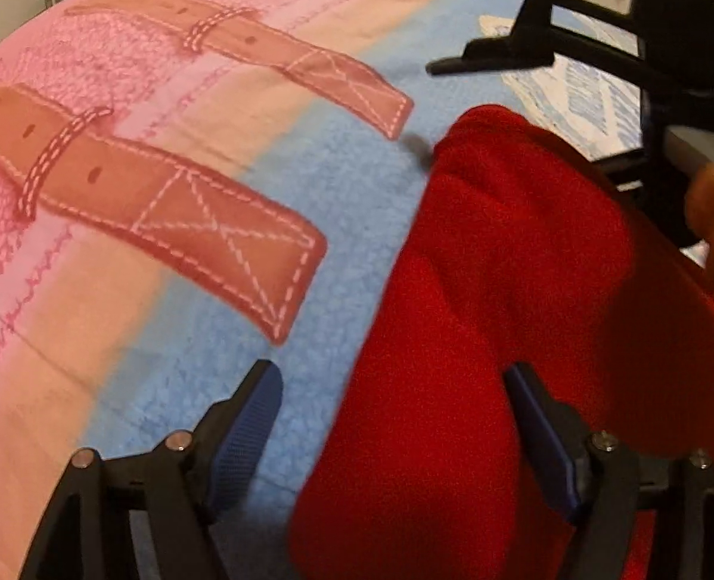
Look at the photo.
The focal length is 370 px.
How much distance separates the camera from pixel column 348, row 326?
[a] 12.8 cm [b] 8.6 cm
[a] 12.8 cm
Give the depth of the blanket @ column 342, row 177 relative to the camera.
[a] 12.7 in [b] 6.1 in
[b] 6.1 in
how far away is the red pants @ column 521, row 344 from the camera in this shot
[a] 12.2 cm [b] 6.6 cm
[a] 12.2 cm
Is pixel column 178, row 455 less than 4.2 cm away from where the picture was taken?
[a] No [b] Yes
[a] No
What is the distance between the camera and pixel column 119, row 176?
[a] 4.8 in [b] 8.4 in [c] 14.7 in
[a] 4.8 in
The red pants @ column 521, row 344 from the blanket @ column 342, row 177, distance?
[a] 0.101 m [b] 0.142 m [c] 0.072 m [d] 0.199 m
[a] 0.101 m
